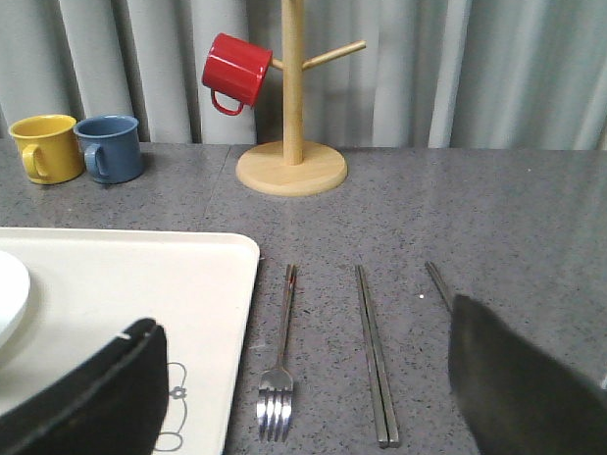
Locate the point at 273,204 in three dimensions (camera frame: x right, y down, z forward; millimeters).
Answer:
(-36, -27, 570)

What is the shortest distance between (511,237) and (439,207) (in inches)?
3.41

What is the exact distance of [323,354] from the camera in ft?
1.25

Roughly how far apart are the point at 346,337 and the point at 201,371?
0.383ft

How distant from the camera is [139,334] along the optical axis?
10.3cm

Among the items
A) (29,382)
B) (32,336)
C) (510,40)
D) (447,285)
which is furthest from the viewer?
(510,40)

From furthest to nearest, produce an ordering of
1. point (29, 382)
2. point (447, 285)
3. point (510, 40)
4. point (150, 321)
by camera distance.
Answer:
point (510, 40) > point (447, 285) > point (29, 382) > point (150, 321)

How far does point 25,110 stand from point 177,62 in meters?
0.24

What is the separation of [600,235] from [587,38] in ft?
0.96

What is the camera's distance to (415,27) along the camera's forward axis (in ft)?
2.07

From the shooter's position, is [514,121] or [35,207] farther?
[514,121]

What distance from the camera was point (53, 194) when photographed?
0.58 metres

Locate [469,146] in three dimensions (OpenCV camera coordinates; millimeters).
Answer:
(250, -122, 730)

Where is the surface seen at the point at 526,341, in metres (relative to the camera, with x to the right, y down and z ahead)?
(0.044, 0.022, 0.096)

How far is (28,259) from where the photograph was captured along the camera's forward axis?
18.49 inches

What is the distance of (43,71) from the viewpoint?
67.6cm

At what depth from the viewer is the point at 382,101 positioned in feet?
2.23

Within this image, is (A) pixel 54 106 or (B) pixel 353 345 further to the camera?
(A) pixel 54 106

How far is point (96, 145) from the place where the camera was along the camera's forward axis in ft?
1.87

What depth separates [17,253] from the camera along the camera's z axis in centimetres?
47.6

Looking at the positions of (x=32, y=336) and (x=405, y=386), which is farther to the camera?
(x=32, y=336)

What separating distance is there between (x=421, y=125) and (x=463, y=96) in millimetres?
69

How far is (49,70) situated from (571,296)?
0.70 metres
